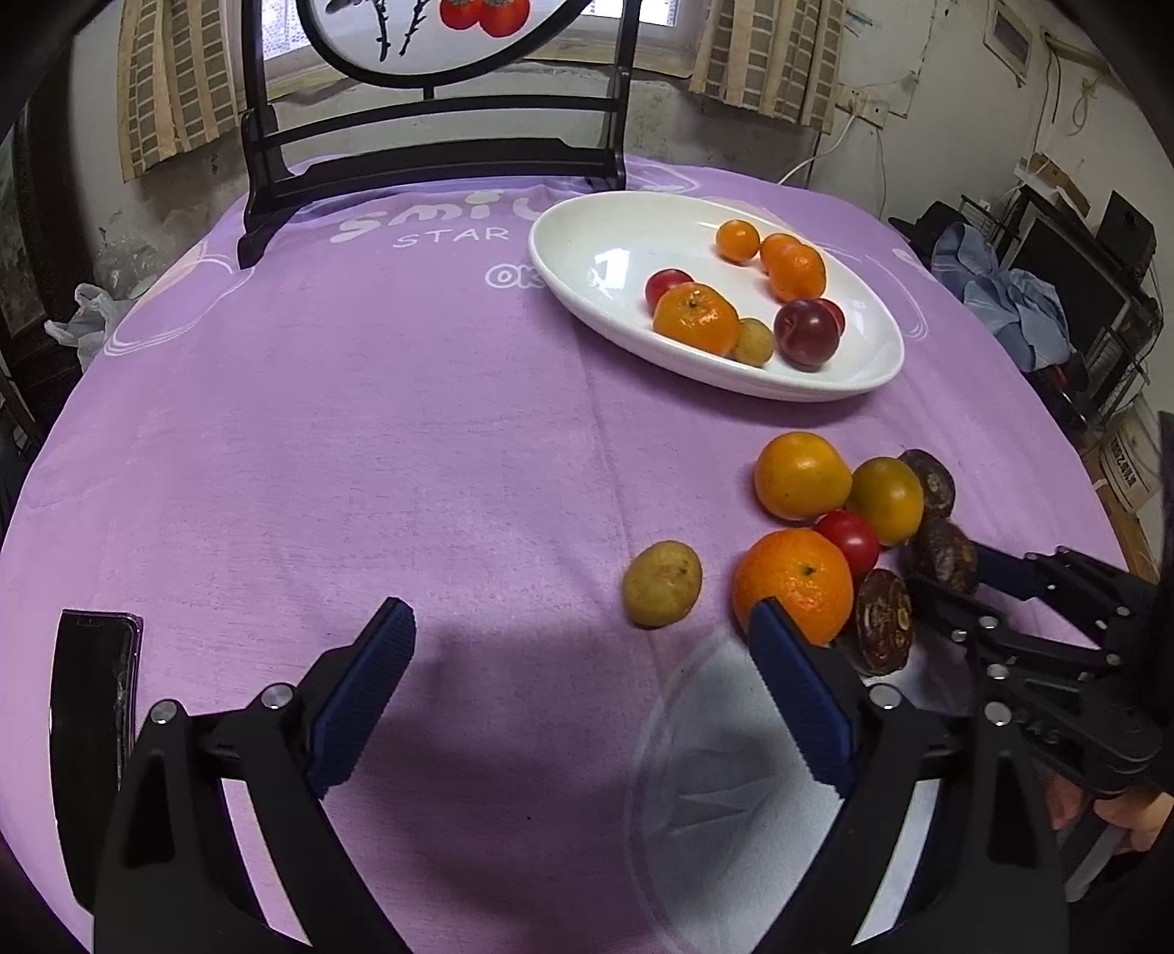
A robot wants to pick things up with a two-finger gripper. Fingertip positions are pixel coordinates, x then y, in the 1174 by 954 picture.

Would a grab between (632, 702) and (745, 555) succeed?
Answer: No

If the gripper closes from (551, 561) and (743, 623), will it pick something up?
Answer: No

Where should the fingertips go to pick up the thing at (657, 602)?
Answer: [[608, 546], [710, 639]]

